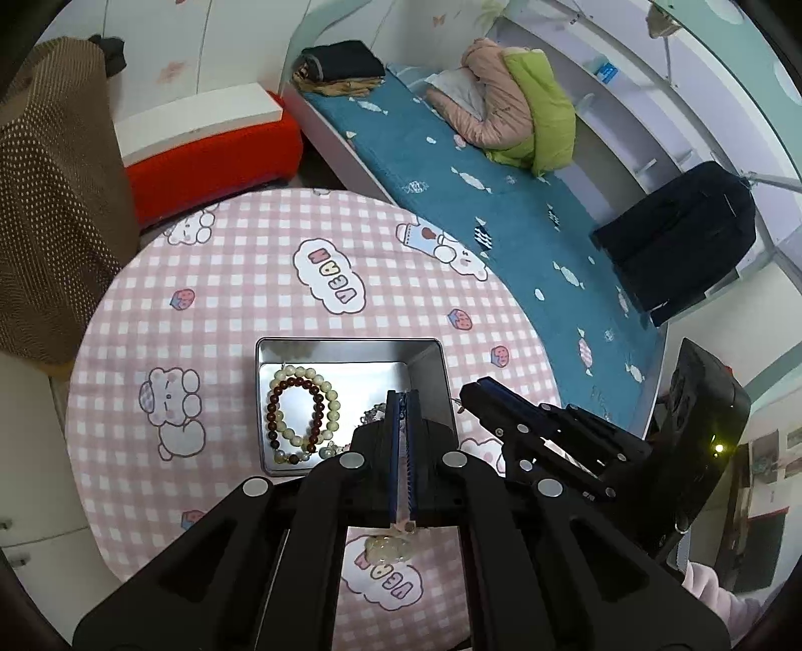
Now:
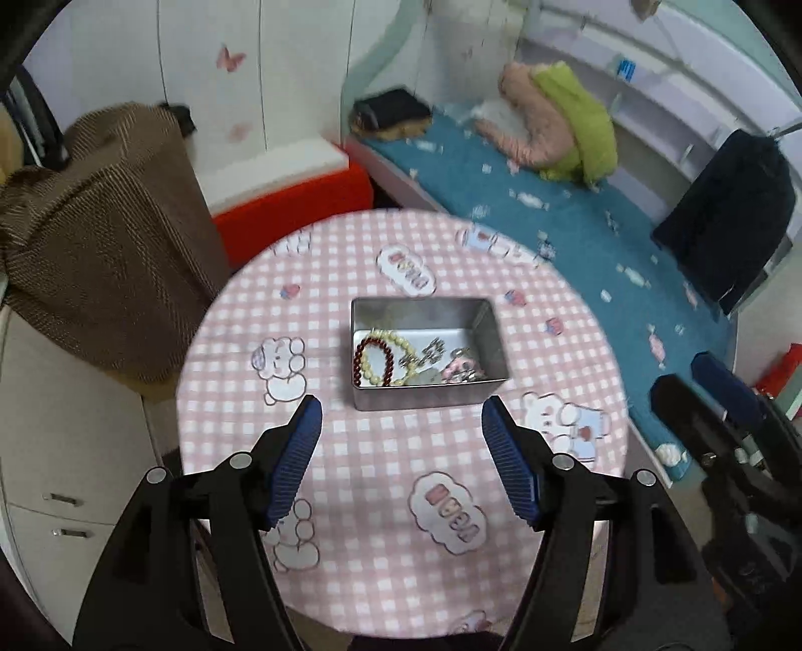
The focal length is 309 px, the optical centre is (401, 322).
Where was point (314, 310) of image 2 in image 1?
[211, 328]
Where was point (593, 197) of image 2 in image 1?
[538, 187]
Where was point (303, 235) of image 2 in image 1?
[206, 216]
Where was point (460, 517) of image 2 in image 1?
[393, 577]
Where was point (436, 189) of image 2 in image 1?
[372, 157]
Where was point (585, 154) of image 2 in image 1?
[539, 144]
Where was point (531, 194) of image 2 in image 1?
[474, 176]
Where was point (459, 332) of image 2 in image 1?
[391, 367]
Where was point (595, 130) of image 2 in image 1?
[557, 123]
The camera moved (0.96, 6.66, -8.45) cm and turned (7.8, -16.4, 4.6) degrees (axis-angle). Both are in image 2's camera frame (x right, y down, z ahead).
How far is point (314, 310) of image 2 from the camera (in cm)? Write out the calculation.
Match in image 1: (211, 328)
Lens distortion: too large to triangulate
Estimated depth ≈ 36.0 cm
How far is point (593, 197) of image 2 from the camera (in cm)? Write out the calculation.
Match in image 1: (538, 187)
Lens distortion: too large to triangulate
Estimated depth ≈ 118.4 cm
